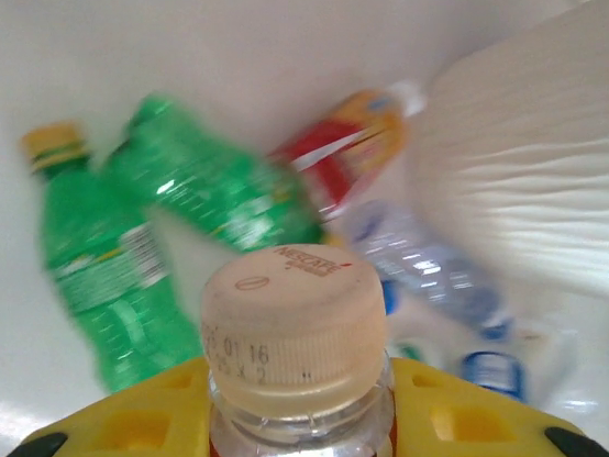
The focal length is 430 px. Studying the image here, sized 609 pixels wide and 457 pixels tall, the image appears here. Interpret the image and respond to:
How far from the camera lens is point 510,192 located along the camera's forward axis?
12.05 inches

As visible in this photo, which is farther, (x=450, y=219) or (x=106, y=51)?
(x=450, y=219)

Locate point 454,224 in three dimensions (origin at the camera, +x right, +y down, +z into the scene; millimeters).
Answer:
(128, -3, 370)

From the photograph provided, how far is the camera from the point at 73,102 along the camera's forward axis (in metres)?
0.255

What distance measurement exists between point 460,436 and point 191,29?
0.294 meters

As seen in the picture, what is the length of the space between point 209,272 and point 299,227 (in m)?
0.074

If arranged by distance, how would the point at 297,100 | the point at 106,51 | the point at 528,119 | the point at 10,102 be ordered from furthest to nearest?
the point at 297,100
the point at 528,119
the point at 106,51
the point at 10,102

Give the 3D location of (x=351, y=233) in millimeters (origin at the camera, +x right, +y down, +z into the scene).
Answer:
(35, 4, 325)

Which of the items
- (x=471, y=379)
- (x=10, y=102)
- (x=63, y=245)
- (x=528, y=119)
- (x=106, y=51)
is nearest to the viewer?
(x=63, y=245)

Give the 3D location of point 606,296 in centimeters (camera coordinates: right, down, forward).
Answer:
(21.4, 4.8, 30.8)

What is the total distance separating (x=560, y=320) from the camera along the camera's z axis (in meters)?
0.525

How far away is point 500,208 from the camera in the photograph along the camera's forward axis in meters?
0.319

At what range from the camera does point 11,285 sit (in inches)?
9.56

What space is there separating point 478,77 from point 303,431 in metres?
0.346

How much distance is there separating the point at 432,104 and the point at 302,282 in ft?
1.149

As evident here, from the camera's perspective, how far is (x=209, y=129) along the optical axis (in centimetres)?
29.7

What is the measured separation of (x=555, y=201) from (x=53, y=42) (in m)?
0.324

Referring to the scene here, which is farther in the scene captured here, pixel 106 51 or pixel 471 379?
pixel 471 379

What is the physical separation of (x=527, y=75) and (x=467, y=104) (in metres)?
0.051

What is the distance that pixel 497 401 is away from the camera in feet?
0.234

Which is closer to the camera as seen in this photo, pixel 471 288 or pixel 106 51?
pixel 106 51

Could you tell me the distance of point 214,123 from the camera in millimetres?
299

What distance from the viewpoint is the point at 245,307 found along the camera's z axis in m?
0.063
